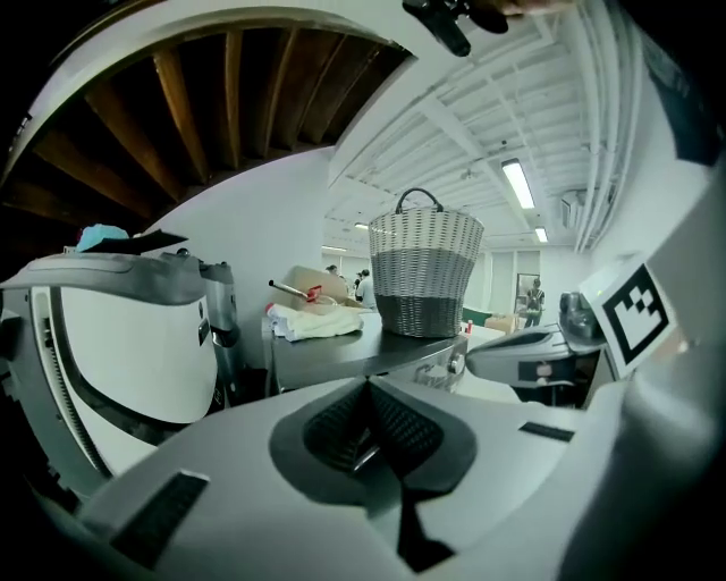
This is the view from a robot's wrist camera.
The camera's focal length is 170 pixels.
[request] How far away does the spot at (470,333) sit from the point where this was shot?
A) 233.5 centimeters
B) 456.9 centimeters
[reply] A
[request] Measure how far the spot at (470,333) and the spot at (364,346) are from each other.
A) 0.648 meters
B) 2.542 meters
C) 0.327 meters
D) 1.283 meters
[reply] B
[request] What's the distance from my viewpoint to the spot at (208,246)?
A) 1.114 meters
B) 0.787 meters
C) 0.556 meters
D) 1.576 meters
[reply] A
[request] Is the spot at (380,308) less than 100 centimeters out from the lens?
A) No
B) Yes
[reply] B
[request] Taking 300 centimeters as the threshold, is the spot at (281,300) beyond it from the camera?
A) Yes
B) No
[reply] B
